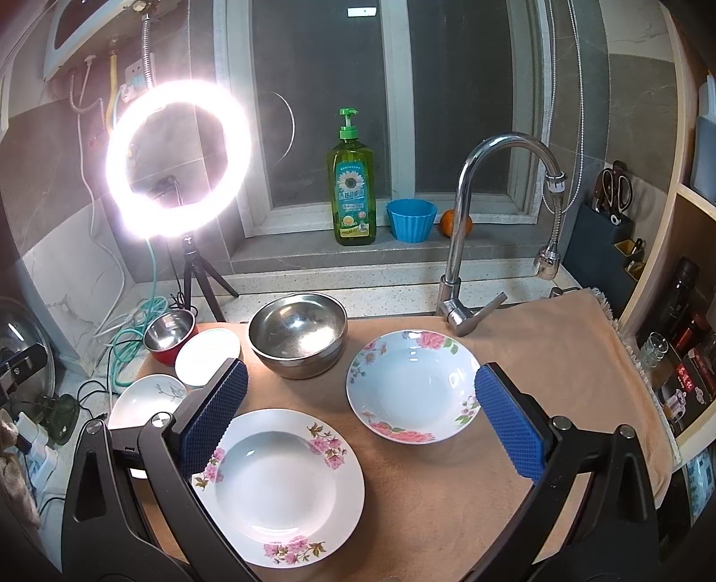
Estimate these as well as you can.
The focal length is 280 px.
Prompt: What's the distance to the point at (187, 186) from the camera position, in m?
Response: Close to 0.453 m.

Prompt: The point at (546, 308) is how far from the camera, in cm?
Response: Approximately 42.5 cm.

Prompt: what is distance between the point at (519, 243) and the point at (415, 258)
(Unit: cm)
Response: I'd say 25.5 cm.

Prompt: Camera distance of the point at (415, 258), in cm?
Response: It's roughly 57.0 cm from the lens.

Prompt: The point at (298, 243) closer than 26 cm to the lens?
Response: No.

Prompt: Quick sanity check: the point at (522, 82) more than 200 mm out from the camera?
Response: Yes.

